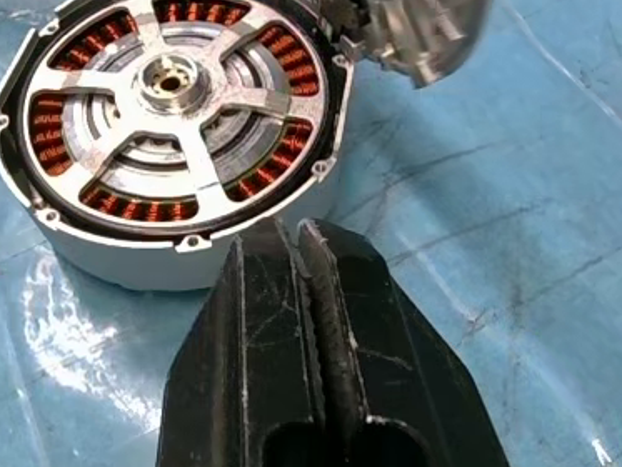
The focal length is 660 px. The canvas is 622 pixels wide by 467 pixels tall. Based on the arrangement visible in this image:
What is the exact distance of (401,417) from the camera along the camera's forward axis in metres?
0.065

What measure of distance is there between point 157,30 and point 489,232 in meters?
0.104

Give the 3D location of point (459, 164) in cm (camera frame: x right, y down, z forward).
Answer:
(4.1, -2.0, 19.1)

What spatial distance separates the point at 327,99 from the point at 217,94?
28 millimetres

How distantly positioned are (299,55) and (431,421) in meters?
0.124

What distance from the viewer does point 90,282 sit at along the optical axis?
0.551 feet

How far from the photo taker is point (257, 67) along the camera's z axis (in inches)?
6.74

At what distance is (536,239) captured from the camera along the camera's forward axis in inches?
7.11

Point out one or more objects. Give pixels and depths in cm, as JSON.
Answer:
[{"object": "silver spoked rotor", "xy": [174, 110], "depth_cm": 16.3}]

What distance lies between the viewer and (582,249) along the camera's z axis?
0.180 m

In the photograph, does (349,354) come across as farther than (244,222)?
No

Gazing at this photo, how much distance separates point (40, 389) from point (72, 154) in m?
0.057

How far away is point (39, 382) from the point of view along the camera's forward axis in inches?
6.02

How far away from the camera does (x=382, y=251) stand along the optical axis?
7.03 inches

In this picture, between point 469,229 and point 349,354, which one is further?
point 469,229

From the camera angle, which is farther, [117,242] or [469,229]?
[469,229]

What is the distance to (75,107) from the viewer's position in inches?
6.45

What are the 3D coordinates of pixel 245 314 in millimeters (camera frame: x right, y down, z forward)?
(-7, 9, 73)
